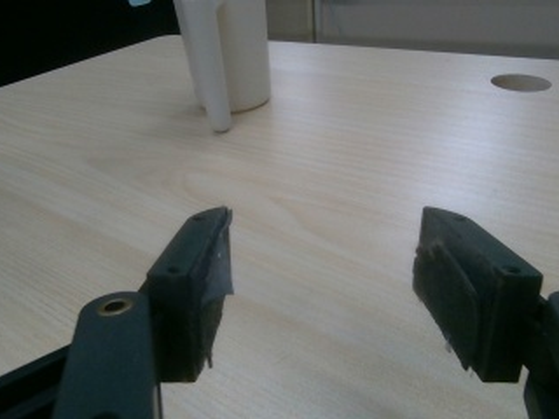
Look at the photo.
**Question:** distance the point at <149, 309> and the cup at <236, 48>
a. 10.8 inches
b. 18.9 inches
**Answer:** a

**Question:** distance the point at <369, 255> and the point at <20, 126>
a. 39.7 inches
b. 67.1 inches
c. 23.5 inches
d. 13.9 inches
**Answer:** d

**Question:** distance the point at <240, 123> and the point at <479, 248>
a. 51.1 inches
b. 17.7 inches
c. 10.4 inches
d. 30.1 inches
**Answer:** c

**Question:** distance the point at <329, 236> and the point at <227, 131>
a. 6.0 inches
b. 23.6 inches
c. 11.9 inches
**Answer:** a

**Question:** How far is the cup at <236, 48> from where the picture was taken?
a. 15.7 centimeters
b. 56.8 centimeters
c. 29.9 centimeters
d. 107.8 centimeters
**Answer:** c

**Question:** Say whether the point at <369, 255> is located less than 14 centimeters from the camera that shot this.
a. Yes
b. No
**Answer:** b

